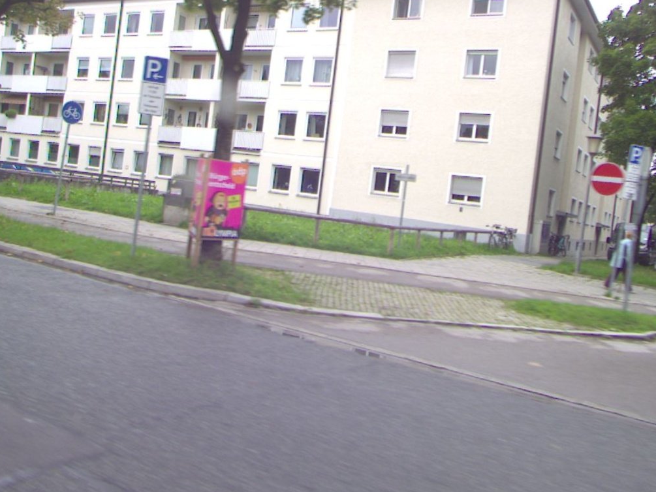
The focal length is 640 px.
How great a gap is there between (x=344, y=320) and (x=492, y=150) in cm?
2273

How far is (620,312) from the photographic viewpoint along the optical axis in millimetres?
11471

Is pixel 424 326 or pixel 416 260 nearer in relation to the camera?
pixel 424 326

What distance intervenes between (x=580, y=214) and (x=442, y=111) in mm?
15599

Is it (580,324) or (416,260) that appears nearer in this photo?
(580,324)

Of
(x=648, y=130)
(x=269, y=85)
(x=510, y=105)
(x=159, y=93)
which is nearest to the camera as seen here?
(x=159, y=93)

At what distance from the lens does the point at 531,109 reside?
28960 mm

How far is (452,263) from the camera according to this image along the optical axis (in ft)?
57.5

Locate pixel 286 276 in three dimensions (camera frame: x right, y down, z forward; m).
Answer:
(-0.76, 0.54, 11.91)

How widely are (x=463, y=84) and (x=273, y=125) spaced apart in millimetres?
11119

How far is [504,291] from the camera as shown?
1341cm

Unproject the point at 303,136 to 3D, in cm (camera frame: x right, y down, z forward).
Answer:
(-134, -582, 3507)

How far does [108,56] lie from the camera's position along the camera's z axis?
42.9 meters

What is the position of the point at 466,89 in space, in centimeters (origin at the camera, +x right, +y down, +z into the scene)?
(664, -725, 3045)

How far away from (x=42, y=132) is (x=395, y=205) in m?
28.3

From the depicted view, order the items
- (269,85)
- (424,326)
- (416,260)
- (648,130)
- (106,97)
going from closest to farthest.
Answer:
(424,326) → (416,260) → (648,130) → (269,85) → (106,97)

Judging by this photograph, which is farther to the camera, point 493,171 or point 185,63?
point 185,63

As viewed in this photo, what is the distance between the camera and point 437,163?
3120cm

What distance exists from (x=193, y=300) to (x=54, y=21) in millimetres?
10489

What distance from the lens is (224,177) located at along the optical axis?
1020cm

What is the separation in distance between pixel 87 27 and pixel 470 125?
2806 cm

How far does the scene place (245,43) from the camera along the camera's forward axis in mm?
10437

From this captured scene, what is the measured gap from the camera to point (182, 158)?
130ft
